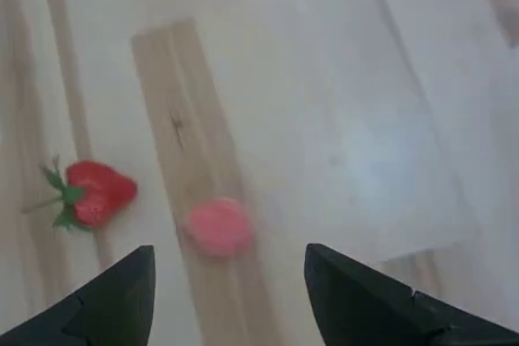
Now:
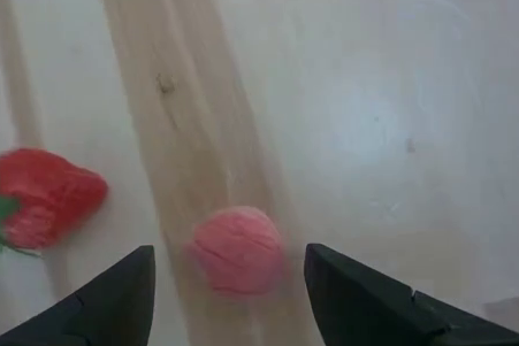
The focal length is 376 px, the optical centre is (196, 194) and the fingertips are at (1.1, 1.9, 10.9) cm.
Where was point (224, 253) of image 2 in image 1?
[212, 228]
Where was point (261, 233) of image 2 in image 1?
[236, 215]
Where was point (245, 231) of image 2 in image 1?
[226, 214]
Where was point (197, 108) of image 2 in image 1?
[196, 137]
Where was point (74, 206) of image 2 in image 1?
[117, 198]
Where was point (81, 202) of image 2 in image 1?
[121, 196]
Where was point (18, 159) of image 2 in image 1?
[86, 164]
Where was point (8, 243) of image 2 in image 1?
[76, 219]
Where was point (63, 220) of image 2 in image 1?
[110, 206]
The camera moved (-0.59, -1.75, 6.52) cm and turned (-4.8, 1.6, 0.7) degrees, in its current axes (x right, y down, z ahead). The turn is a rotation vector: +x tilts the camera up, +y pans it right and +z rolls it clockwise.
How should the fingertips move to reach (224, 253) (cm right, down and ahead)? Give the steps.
Same point in image 1: (212, 228)
Lens distortion: small
Corrected for the turn = (212, 228) rotated by (4.8, -1.6, -0.7) degrees = (202, 196)
Shift in y = 196 - 253 = -57 px
Pixels from centre = 196 - 194 = 2 px
Depth = (focal length * move down - pixels from centre * move ahead) / shift = (376 * (-1.75) - 2 * 6.52) / (-57) = (-658 - 13.04) / (-57) = -671.04 / (-57) = 11.8 cm
Right of the camera = (x - centre x) * depth / focal length = (224 - 196) * 11.8 / 376 = 0.9 cm
Down from the camera = (y - centre y) * depth / focal length = (253 - 194) * 11.8 / 376 = 1.9 cm
Offset = (right, down, depth) - fingertips = (0.9, 1.9, 11.8) - (1.1, 1.9, 10.9) = (-0.2, 0.0, 0.9) cm
Between the fingers? maybe
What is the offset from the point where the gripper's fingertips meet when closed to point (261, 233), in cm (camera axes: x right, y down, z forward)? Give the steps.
Same point in image 1: (236, 215)
Lens distortion: small
Corrected for the turn = (236, 215) rotated by (4.8, -1.6, -0.7) degrees = (225, 183)
Shift in y = 183 - 233 = -50 px
Pixels from centre = 183 - 194 = -11 px
Depth = (focal length * move down - pixels from centre * move ahead) / shift = (376 * (-1.75) - (-11) * 6.52) / (-50) = (-658 - (-71.72)) / (-50) = -586.28 / (-50) = 11.7 cm
Right of the camera = (x - centre x) * depth / focal length = (261 - 196) * 11.7 / 376 = 2.0 cm
Down from the camera = (y - centre y) * depth / focal length = (233 - 194) * 11.7 / 376 = 1.2 cm
Offset = (right, down, depth) - fingertips = (2.0, 1.2, 11.7) - (1.1, 1.9, 10.9) = (0.9, -0.7, 0.8) cm
Between the fingers? maybe
